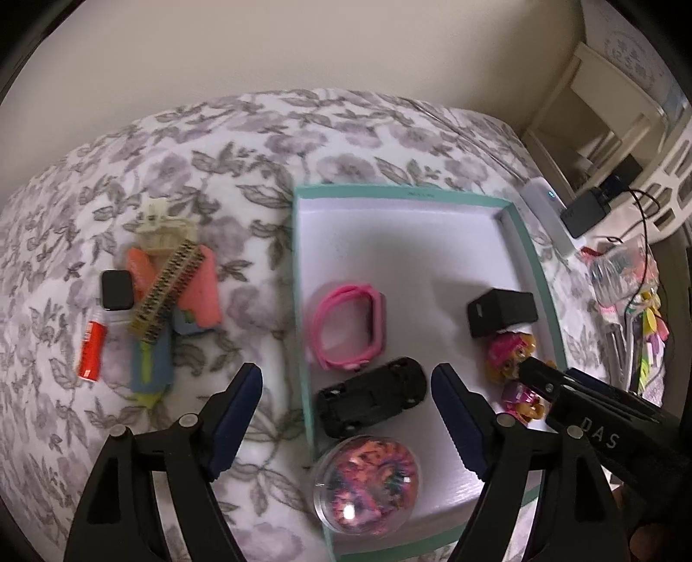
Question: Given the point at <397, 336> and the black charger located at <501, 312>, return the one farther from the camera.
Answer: the point at <397, 336>

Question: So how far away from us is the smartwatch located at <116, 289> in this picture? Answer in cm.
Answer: 14.8 centimetres

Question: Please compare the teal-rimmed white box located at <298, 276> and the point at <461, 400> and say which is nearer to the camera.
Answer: the point at <461, 400>

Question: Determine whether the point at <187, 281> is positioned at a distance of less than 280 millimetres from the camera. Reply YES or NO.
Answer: YES

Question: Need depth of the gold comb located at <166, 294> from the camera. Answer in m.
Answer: 0.155 metres

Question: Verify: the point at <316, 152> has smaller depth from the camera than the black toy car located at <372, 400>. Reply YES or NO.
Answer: NO

